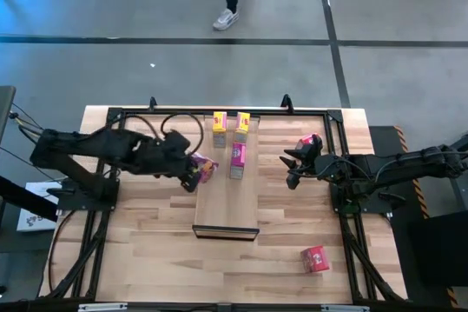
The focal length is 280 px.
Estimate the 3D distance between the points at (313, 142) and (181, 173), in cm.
43.3
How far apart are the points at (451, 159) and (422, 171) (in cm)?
7.5
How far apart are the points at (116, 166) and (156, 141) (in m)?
0.175
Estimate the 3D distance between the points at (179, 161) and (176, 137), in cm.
10.3
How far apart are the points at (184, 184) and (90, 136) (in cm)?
23.4
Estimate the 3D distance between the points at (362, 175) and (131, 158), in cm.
58.9
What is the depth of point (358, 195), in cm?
90.3
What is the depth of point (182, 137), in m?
0.659
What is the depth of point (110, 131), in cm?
57.0
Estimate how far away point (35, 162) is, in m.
0.651
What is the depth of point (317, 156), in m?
0.806
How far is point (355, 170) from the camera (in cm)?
75.1
